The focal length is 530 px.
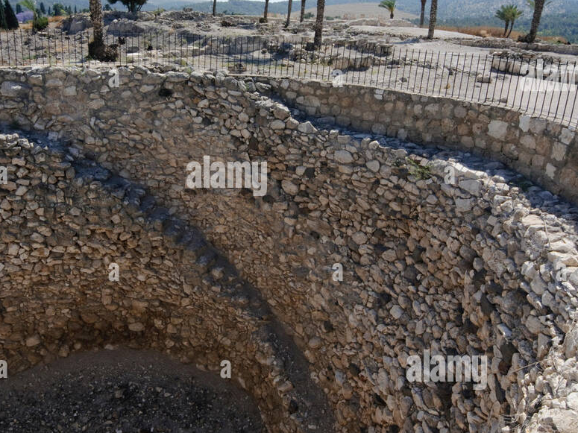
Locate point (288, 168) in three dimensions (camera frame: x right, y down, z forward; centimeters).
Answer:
(-4, -93, 1023)

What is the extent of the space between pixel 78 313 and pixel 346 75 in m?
8.07

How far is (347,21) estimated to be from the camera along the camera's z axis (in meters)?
35.6

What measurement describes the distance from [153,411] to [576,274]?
7.84 metres

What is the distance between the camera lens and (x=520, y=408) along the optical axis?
5.06 metres

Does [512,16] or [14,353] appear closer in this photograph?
[14,353]

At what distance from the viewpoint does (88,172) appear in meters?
10.4

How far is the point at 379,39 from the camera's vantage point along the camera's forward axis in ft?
76.3

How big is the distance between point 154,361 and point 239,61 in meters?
8.18

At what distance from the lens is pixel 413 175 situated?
27.8 ft

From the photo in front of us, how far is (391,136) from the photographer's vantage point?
9.72 meters

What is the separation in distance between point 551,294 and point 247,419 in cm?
669

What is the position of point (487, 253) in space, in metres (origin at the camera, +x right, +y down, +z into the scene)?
(2.41, 0.46, 6.82)

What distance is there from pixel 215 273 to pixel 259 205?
5.64 feet

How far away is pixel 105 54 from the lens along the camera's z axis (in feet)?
41.5

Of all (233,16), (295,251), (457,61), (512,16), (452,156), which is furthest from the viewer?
(512,16)

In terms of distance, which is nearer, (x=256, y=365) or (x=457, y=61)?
(x=256, y=365)

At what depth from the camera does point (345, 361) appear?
30.5ft

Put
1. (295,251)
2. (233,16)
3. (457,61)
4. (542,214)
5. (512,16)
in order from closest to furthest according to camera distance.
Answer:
(542,214) < (295,251) < (457,61) < (233,16) < (512,16)

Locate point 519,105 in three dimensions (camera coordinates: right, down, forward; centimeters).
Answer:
(361, -177, 884)

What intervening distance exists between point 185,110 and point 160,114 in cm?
53

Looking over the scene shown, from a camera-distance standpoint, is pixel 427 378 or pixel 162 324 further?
pixel 162 324

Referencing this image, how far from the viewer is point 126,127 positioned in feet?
35.0
